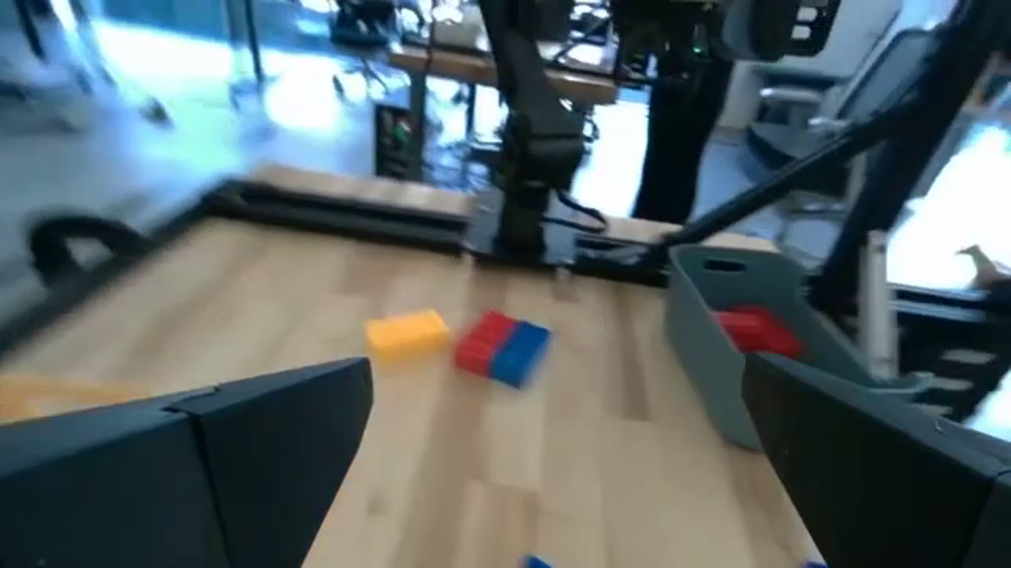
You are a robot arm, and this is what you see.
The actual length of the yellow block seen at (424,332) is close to 65 mm.
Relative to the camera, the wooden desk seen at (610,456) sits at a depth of 367 mm.
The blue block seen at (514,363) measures 33 mm across.
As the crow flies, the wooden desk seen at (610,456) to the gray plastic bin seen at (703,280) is 231 mm.
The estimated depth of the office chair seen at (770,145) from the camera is 2212 mm.
